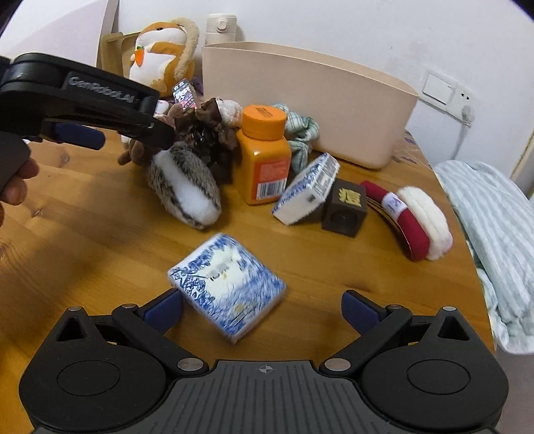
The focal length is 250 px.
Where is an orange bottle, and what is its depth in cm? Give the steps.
Pixel: (265, 157)
Edges: (240, 155), (291, 154)
Size in the image = sqrt((291 - 240)^2 + (155 - 154)^2) = 51 px
Actual size ≈ 4.1 cm
Distance = focal length * actual size / size in the image = 250 * 4.1 / 51 = 20.1 cm
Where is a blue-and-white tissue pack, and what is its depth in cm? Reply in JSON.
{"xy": [227, 284], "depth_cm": 14.8}
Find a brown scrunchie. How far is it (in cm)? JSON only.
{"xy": [207, 134], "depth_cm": 18.4}
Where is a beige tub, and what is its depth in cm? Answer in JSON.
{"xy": [300, 97], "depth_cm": 25.3}
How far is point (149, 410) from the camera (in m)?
0.039
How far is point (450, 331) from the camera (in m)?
0.071
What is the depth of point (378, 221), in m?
0.234
